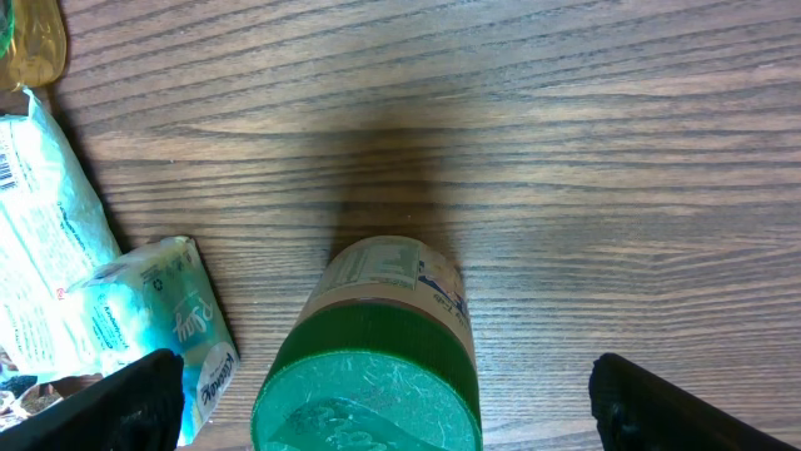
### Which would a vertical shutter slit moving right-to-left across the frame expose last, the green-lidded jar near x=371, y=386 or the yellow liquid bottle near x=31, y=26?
The yellow liquid bottle

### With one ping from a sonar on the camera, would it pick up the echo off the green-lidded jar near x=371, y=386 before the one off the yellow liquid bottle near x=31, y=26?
Yes

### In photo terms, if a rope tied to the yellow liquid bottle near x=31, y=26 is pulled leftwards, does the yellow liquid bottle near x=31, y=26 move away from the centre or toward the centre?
Away from the centre

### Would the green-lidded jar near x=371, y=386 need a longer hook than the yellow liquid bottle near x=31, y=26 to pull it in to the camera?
No

